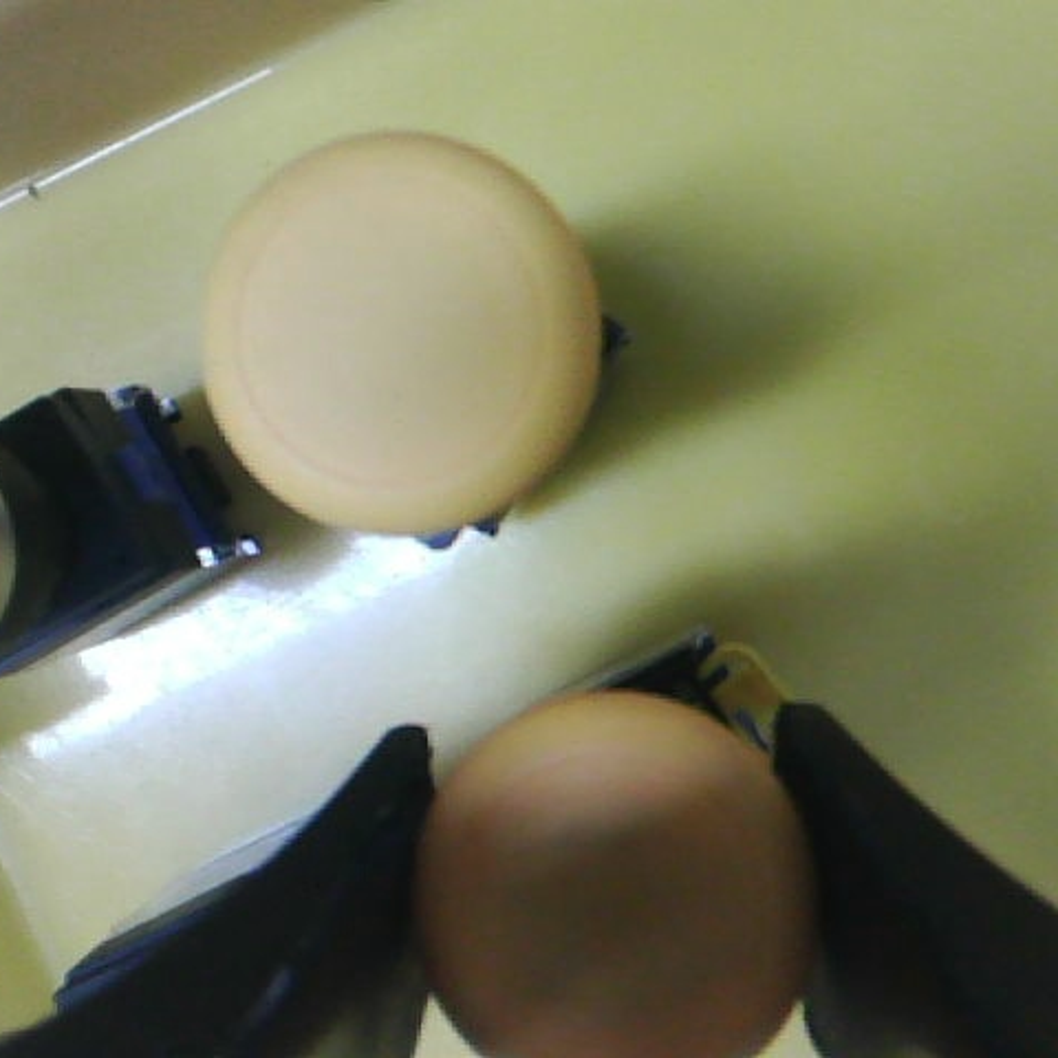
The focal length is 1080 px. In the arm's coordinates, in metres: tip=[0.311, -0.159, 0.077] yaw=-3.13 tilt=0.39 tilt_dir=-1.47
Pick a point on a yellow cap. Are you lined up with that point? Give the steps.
Yellow cap: pixel (404, 314)
Spot straight below the gripper: (622, 801)
Error right in the picture ≈ -0.019 m
Error up in the picture ≈ 0.050 m
Picture right, in the arm's axes = (cos(yaw), sin(yaw)) = (cos(-3.13), sin(-3.13)) = (-1.000, -0.012)
Picture up, in the arm's axes = (-sin(yaw), cos(yaw)) = (0.012, -1.000)
Move = error right × picture right + error up × picture up = -0.019 × (-1.000, -0.012) + 0.050 × (0.012, -1.000) = (0.020, -0.050) m
Goal = tip + move = (0.311, -0.159) + (0.020, -0.050) = (0.331, -0.209) m
Distance to move = √(0.020² + (-0.050)²) = 0.054 m
Lined up (within 0.02 m)? 0.054 ≥ 0.02, so no
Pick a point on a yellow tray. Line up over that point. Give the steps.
Yellow tray: pixel (946, 430)
Spot straight below the gripper: (622, 801)
Error right in the picture ≈ 0.052 m
Error up in the picture ≈ 0.044 m
Picture right, in the arm's axes = (cos(yaw), sin(yaw)) = (cos(-3.13), sin(-3.13)) = (-1.000, -0.012)
Picture up, in the arm's axes = (-sin(yaw), cos(yaw)) = (0.012, -1.000)
Move = error right × picture right + error up × picture up = 0.052 × (-1.000, -0.012) + 0.044 × (0.012, -1.000) = (-0.051, -0.045) m
Goal = tip + move = (0.311, -0.159) + (-0.051, -0.045) = (0.260, -0.204) m
Distance to move = √((-0.051)² + (-0.045)²) = 0.068 m
Lined up before the move (within 0.02 m)? 0.068 ≥ 0.02, so no
